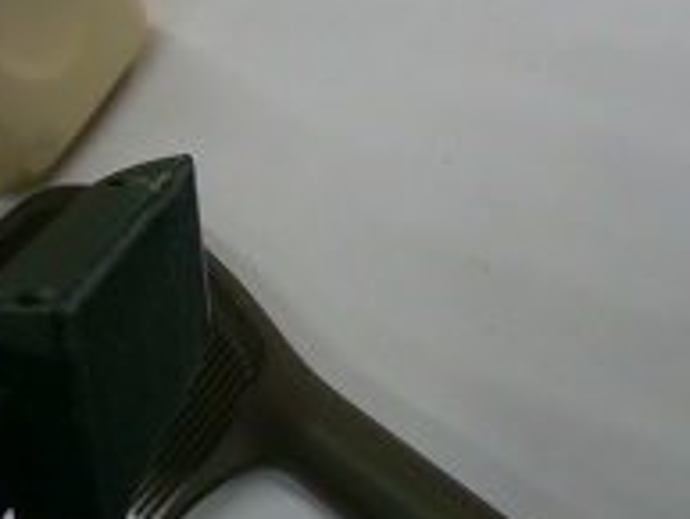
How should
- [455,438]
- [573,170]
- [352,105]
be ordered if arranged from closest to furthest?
[455,438]
[573,170]
[352,105]

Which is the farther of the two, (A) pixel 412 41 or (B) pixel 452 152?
(A) pixel 412 41

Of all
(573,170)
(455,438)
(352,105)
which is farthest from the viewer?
(352,105)

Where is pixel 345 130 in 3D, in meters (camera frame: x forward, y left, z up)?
(0.214, 0.000, 0.036)

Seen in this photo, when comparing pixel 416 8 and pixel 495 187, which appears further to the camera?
pixel 416 8

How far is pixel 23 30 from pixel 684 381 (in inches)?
6.95

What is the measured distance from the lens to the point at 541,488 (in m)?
0.152

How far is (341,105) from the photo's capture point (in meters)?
0.218

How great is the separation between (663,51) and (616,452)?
109 mm

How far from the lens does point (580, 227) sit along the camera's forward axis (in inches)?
7.04

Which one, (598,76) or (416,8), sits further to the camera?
(416,8)

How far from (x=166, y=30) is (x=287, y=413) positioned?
148mm

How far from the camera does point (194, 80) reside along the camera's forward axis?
0.783 ft

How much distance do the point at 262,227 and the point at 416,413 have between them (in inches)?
2.59

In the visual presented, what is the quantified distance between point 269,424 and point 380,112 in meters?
0.093

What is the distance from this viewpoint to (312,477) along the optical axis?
0.515 feet

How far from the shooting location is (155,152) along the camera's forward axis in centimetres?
22.7

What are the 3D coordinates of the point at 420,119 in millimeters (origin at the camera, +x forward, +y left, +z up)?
(209, -21, 38)

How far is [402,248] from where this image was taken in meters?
0.189

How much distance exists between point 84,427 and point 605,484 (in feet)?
0.358

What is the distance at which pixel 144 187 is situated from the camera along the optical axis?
97 mm

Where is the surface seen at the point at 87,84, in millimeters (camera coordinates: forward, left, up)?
(222, 71, 49)

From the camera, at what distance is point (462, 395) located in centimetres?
16.7
